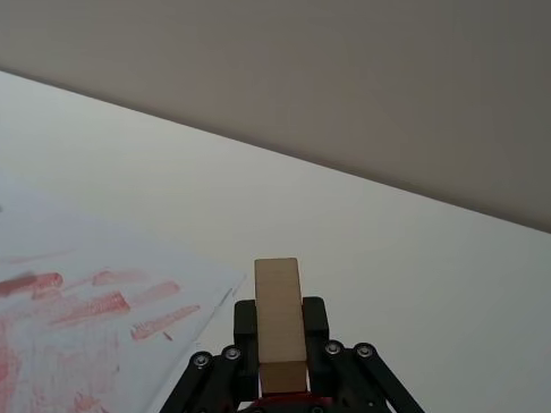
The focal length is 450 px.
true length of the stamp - 4.8 centimetres
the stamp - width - 1.7 centimetres
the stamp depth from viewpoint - 15.7 centimetres
